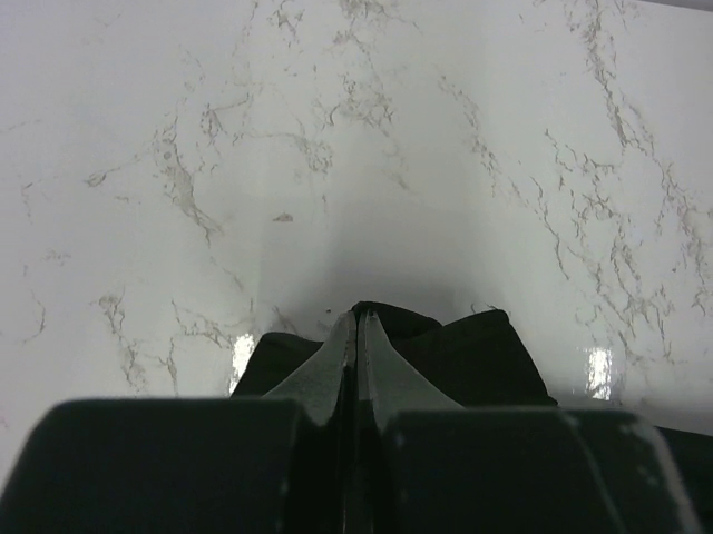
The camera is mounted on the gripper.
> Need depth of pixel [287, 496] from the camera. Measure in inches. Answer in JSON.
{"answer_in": 1.4}
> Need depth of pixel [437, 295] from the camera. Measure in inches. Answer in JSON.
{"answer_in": 10.7}
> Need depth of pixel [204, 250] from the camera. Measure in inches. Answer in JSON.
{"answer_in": 10.2}
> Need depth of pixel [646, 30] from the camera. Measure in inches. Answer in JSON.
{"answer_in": 11.5}
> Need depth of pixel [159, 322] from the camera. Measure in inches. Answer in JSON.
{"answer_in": 10.0}
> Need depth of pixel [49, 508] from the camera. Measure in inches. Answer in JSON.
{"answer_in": 1.2}
